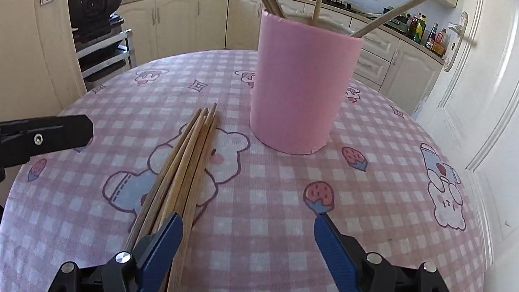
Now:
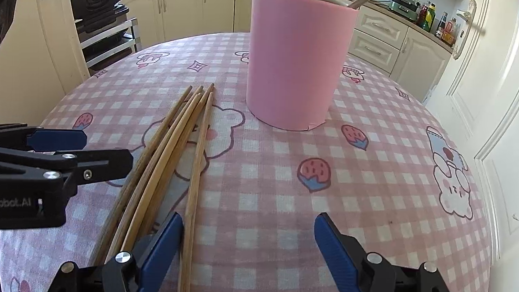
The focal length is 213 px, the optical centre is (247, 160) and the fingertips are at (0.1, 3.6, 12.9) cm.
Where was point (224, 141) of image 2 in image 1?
[231, 166]
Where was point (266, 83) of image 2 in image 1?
[272, 109]
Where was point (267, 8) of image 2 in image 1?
[276, 35]
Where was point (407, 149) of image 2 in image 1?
[403, 168]
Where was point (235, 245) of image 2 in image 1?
[250, 270]
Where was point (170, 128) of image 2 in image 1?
[179, 153]
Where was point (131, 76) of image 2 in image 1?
[131, 94]
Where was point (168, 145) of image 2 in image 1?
[179, 171]
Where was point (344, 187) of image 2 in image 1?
[347, 209]
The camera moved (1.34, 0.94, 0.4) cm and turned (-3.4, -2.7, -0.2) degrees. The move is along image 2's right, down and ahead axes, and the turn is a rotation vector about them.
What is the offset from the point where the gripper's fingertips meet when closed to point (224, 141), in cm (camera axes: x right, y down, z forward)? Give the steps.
Same point in image 1: (231, 166)
Lens distortion: small
Corrected for the turn = (231, 166) rotated by (3.4, 2.7, 0.2) degrees = (241, 153)
Parallax in x = 241 - 224 = 17 px
Pixels from centre = 241 - 247 = -6 px
Depth = (focal length × move right - pixels from centre × move ahead) / parallax = (213 × 1.34 - (-6) × 0.4) / 17 = (285.42 - (-2.4)) / 17 = 287.82 / 17 = 16.9 cm
Right of the camera = (x - centre x) × depth / focal length = (224 - 247) × 16.9 / 213 = -1.8 cm
Down from the camera = (y - centre y) × depth / focal length = (141 - 160) × 16.9 / 213 = -1.5 cm
Offset = (right, down, depth) - fingertips = (-1.8, -1.5, 16.9) - (0.1, 3.6, 12.9) = (-1.9, -5.1, 4.0) cm
Between the fingers? no
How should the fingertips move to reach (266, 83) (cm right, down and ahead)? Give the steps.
Same point in image 1: (272, 109)
Lens distortion: small
Corrected for the turn = (272, 109) rotated by (3.4, 2.7, 0.2) degrees = (283, 95)
Parallax in x = 283 - 266 = 17 px
Pixels from centre = 283 - 247 = 36 px
Depth = (focal length × move right - pixels from centre × move ahead) / parallax = (213 × 1.34 - 36 × 0.4) / 17 = (285.42 - 14.4) / 17 = 271.02 / 17 = 15.9 cm
Right of the camera ≈ 1.5 cm
Down from the camera ≈ -6.0 cm
Offset = (right, down, depth) - fingertips = (1.5, -6.0, 15.9) - (0.1, 3.6, 12.9) = (1.4, -9.6, 3.0) cm
Between the fingers? no
